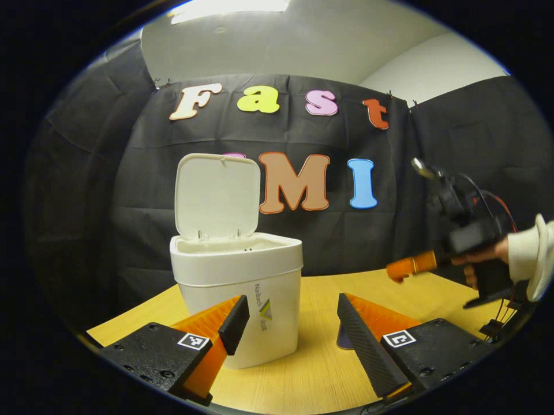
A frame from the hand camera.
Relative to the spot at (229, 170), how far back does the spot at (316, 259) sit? 45.7 cm.
